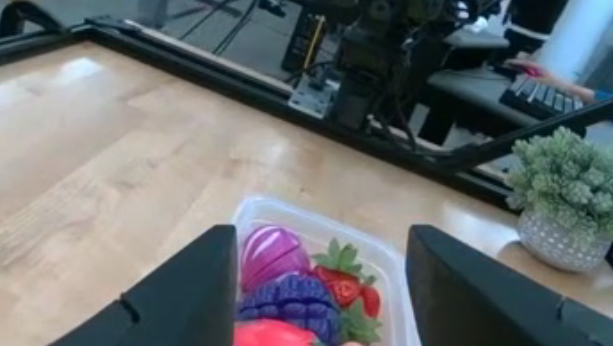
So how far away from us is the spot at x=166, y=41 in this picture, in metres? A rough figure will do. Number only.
0.80
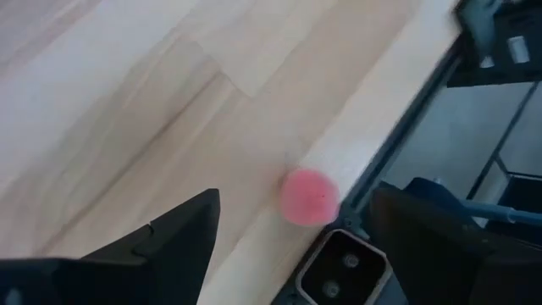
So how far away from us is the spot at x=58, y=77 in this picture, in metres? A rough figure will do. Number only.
0.10
